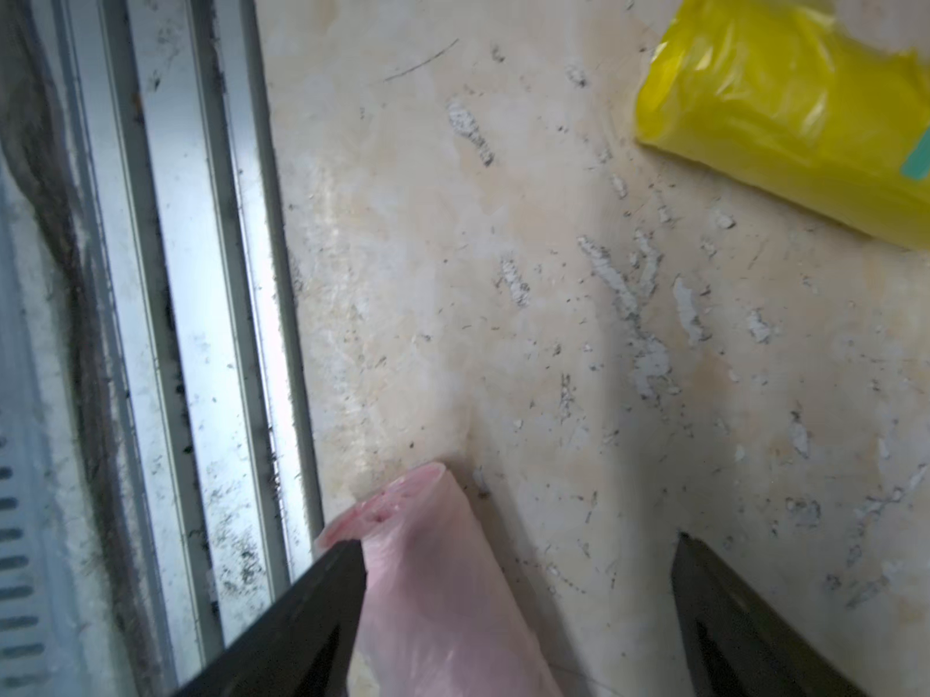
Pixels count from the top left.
Query: How far does the pink roll at 446,603 sit from the gripper fingertips?
Result: 56 millimeters.
